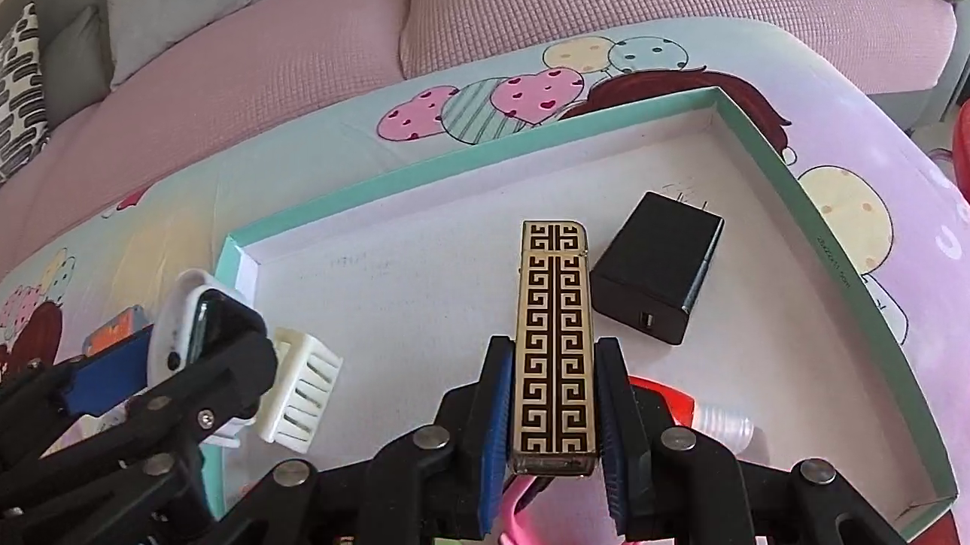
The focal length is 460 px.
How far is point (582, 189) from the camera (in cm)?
23.7
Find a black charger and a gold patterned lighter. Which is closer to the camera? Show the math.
Black charger: at (646, 280), depth ≈ 16.9 cm
Gold patterned lighter: at (554, 436), depth ≈ 9.4 cm
Comparison: 9.4 < 16.9
Answer: gold patterned lighter
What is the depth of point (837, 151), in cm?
22.9
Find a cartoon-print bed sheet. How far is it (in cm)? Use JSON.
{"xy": [855, 175], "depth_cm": 21.6}
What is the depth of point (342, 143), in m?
0.30
